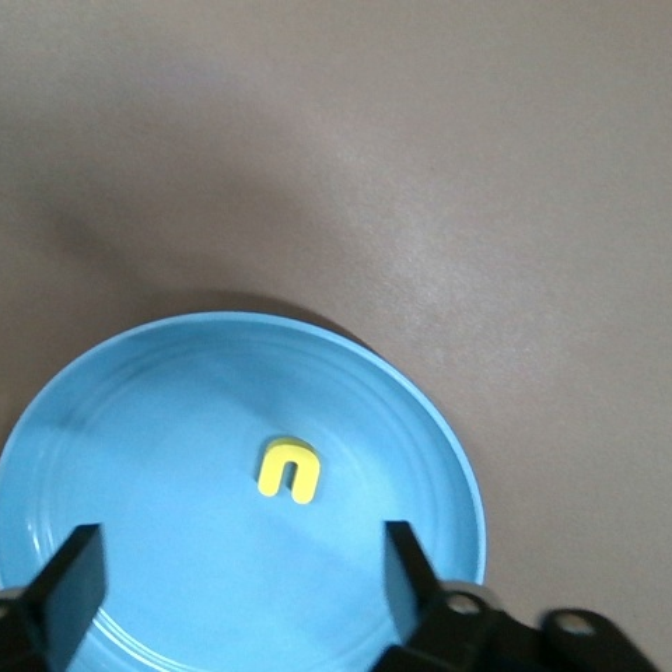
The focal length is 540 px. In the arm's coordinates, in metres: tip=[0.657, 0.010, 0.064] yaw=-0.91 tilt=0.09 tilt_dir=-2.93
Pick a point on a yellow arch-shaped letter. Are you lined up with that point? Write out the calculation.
Yellow arch-shaped letter: pixel (284, 451)
Where the gripper would land: (258, 454)
Gap right in the image ≈ 0.010 m
Gap up in the image ≈ 0.003 m
Image right, in the arm's axes = (cos(yaw), sin(yaw)) = (cos(-0.91), sin(-0.91)) = (0.614, -0.790)
Image up, in the arm's axes = (-sin(yaw), cos(yaw)) = (0.790, 0.614)
Move = gap right · image right + gap up · image up = 0.010 · (0.614, -0.790) + 0.003 · (0.790, 0.614) = (0.009, -0.006) m
New position = tip + move = (0.657, 0.010) + (0.009, -0.006) = (0.666, 0.004) m
Length of the move = √(0.009² + (-0.006)²) = 0.011 m
Lined up (within 0.02 m)? 0.011 < 0.02, so yes
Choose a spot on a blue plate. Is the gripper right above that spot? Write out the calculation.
Blue plate: pixel (144, 441)
Where the gripper would land: (258, 454)
Gap right in the image ≈ -0.048 m
Gap up in the image ≈ 0.005 m
Image right, in the arm's axes = (cos(yaw), sin(yaw)) = (cos(-0.91), sin(-0.91)) = (0.614, -0.790)
Image up, in the arm's axes = (-sin(yaw), cos(yaw)) = (0.790, 0.614)
Move = gap right · image right + gap up · image up = -0.048 · (0.614, -0.790) + 0.005 · (0.790, 0.614) = (-0.026, 0.041) m
New position = tip + move = (0.657, 0.010) + (-0.026, 0.041) = (0.631, 0.051) m
Length of the move = √((-0.026)² + 0.041²) = 0.049 m
Lined up (within 0.02 m)? 0.049 ≥ 0.02, so no
